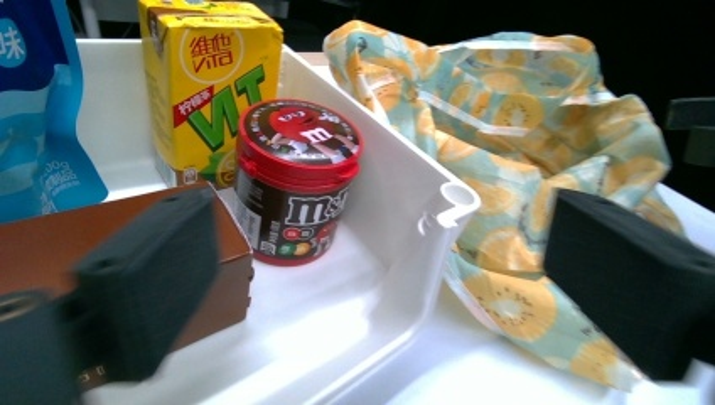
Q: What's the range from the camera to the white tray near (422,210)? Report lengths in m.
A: Somewhere near 0.192m.
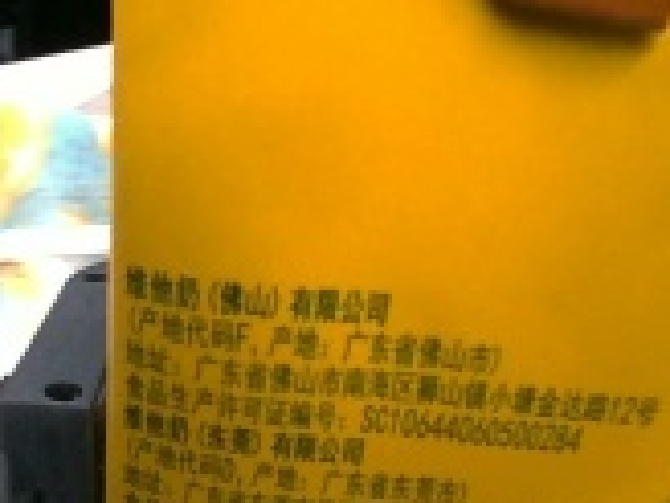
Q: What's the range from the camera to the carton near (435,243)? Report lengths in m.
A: Somewhere near 0.059m.
